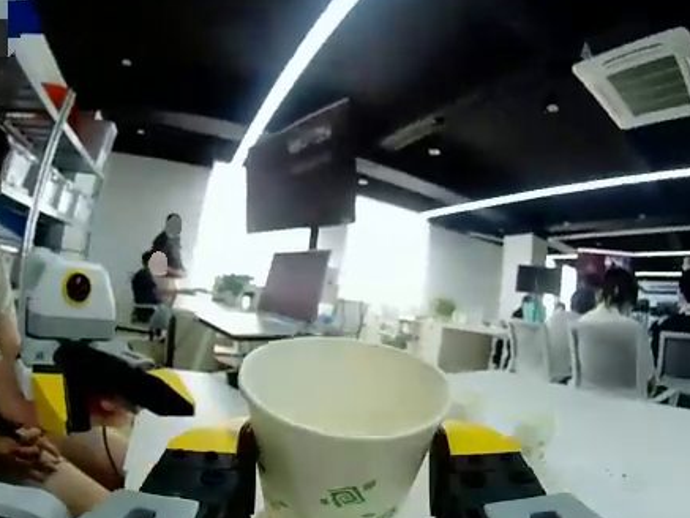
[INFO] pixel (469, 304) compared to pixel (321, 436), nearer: pixel (321, 436)
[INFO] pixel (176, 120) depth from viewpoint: 3.65 metres
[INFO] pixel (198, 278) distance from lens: 4.61 metres
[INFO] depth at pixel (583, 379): 1.36 metres
